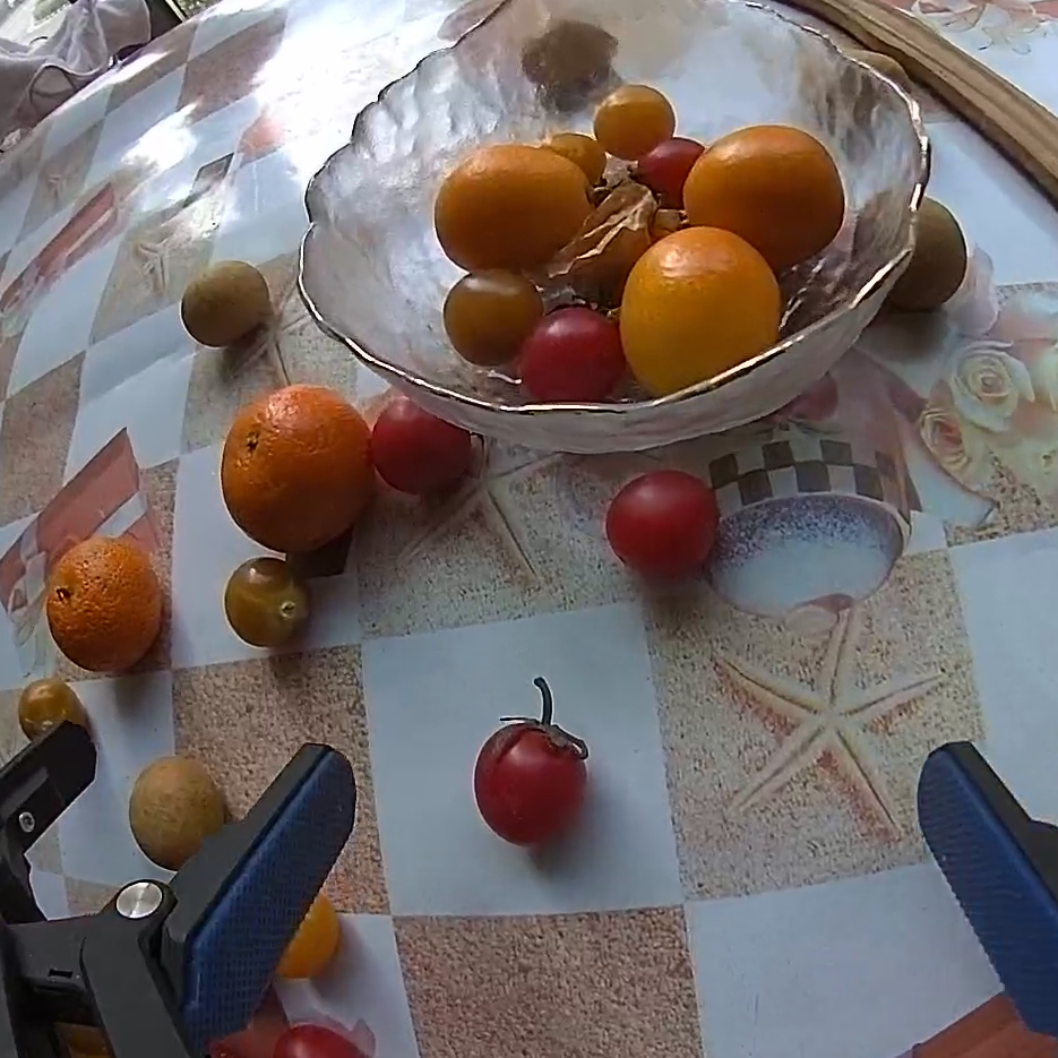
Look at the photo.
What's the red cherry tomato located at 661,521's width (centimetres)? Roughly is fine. 2 cm
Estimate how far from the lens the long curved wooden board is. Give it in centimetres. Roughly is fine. 15 cm
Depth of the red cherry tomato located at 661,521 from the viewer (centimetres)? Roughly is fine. 13 cm
